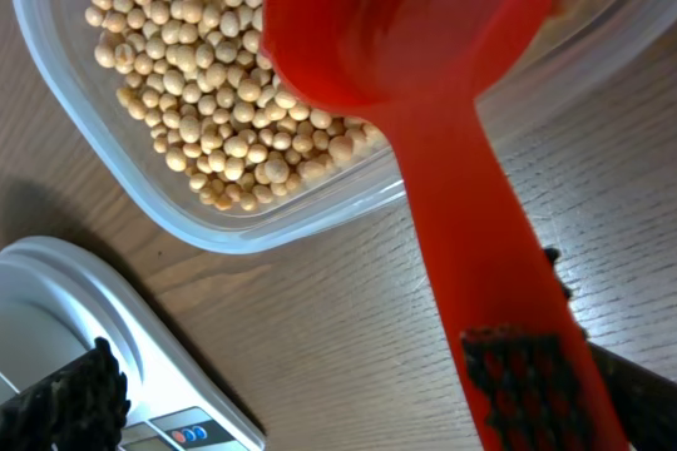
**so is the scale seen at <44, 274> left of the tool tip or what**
Yes

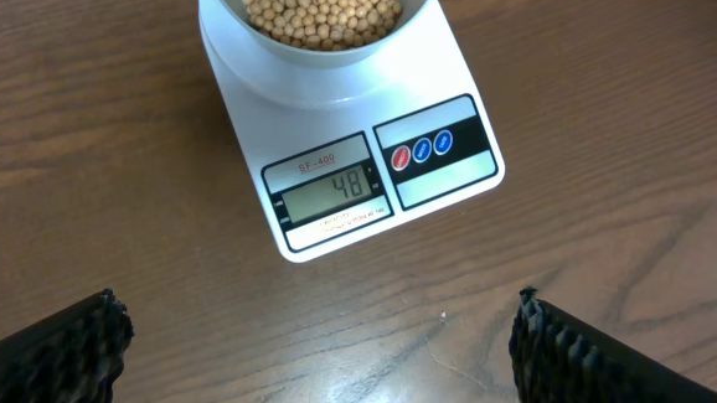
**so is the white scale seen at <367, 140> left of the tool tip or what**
No

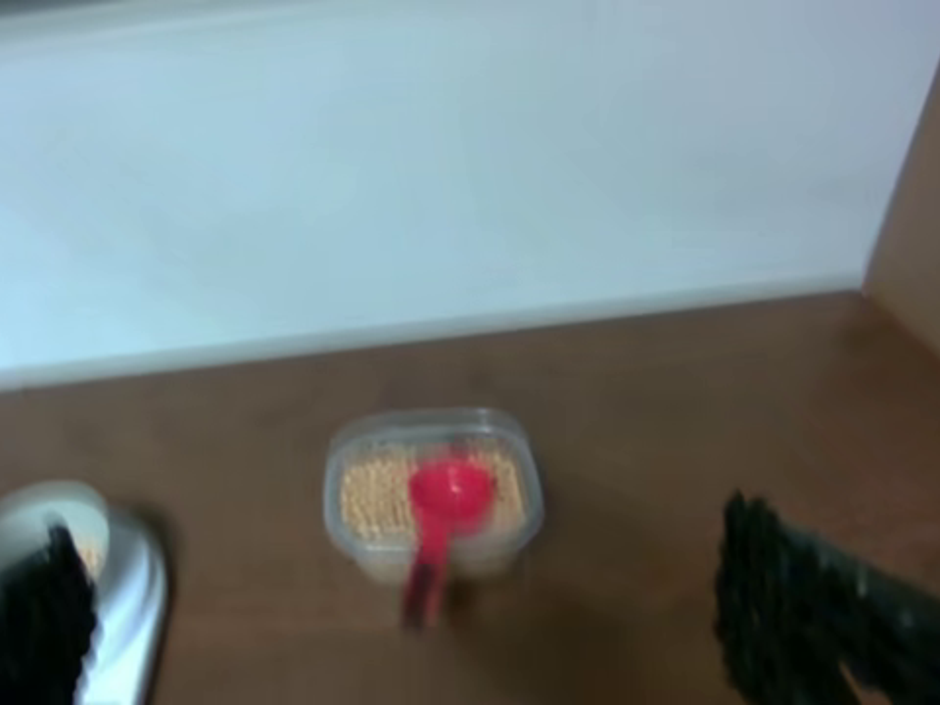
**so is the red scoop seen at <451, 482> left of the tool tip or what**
No

